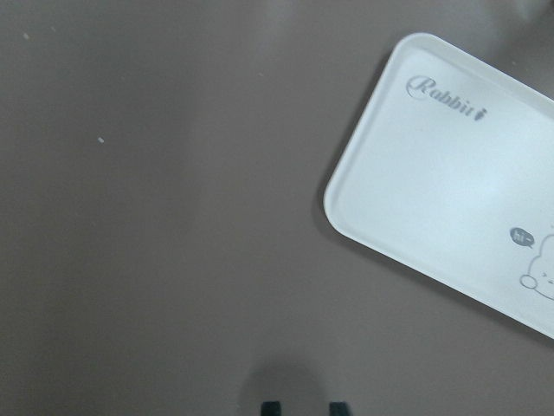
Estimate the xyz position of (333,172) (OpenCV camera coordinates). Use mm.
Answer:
(53, -35, 382)

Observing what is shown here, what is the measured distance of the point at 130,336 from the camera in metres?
0.342

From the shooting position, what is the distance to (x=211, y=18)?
382 mm

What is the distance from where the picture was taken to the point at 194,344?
349mm

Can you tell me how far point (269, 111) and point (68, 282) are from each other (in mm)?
232

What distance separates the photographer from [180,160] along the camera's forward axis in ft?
1.192

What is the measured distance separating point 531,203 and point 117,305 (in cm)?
40.9

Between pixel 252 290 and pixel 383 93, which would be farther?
pixel 383 93

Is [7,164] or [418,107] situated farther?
[418,107]

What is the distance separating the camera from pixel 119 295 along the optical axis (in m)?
0.344

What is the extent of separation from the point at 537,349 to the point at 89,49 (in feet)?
1.678

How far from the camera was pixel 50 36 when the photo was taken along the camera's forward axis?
1.183 ft

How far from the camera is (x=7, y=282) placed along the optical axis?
13.17 inches

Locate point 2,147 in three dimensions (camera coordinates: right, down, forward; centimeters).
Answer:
(-23.7, -5.4, 34.5)

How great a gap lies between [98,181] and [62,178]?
0.098 ft

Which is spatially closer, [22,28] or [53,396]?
[53,396]

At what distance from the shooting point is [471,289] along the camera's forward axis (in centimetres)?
38.6

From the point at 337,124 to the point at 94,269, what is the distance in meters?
0.255

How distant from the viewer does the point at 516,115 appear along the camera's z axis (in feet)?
1.357

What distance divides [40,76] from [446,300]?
42.5 centimetres

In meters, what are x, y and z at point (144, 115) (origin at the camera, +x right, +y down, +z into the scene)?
(-0.120, -0.085, 0.363)
